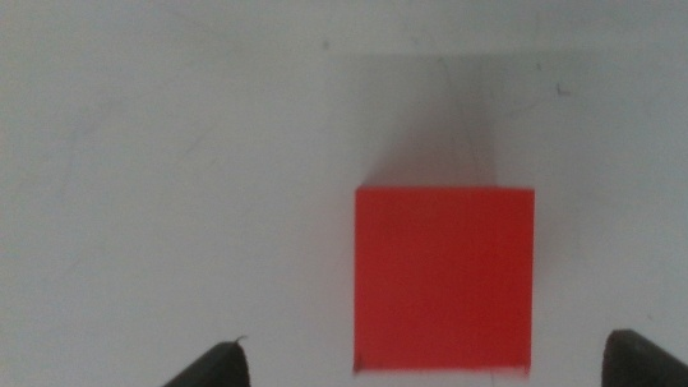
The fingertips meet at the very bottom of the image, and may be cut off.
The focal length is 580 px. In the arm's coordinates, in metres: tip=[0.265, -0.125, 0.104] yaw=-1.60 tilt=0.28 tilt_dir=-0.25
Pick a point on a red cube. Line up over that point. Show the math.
Red cube: pixel (443, 281)
Where the gripper would land: (420, 327)
Gap right in the picture: about 0.007 m
Gap up in the picture: about 0.011 m
Picture right, in the arm's axes = (cos(yaw), sin(yaw)) = (cos(-1.60), sin(-1.60)) = (-0.029, -1.000)
Picture up, in the arm's axes = (-sin(yaw), cos(yaw)) = (1.000, -0.029)
Move = gap right * picture right + gap up * picture up = 0.007 * (-0.029, -1.000) + 0.011 * (1.000, -0.029) = (0.011, -0.007) m
New position = tip + move = (0.265, -0.125) + (0.011, -0.007) = (0.276, -0.132) m
Length of the move = sqrt(0.011^2 + (-0.007)^2) = 0.013 m
Already lined up (within 0.02 m)? 0.013 < 0.02, so yes
